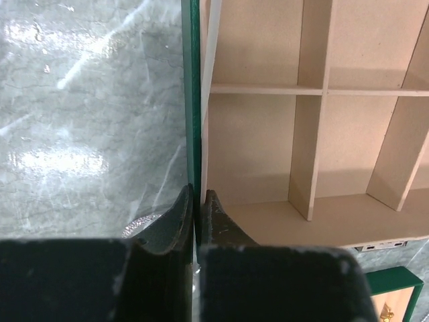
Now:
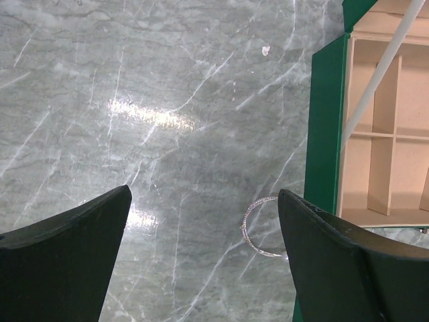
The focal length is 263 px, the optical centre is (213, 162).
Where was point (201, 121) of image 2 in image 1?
out of view
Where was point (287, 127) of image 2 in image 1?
[163, 107]
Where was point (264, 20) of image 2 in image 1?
out of view
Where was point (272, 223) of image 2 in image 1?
hidden
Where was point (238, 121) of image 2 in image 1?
[69, 109]
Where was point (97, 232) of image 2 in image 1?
on the gripper
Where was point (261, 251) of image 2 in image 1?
hidden
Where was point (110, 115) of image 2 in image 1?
out of view
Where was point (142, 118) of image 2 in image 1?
out of view
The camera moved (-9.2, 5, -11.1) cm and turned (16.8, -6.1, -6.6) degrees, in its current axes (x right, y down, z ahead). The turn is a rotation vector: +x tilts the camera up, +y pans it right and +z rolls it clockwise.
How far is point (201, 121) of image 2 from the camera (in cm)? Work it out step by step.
Same point in image 1: out of view, so can't triangulate
Depth by eye ≈ 27.1 cm
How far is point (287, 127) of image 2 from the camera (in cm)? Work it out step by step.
Same point in image 1: (163, 107)
Lens distortion: small
Corrected for the turn = (163, 107) rotated by (-16.8, 6.1, 6.6) degrees = (194, 181)
Shift in x = 194 - 287 = -93 px
Pixels from centre = 194 - 213 = -19 px
Depth = (focal length · move right - pixels from centre · move ahead) / shift = (263 · (-9.2) - (-19) · (-11.1)) / (-93) = (-2419.6 - 210.9) / (-93) = -2630.5 / (-93) = 28.3 cm
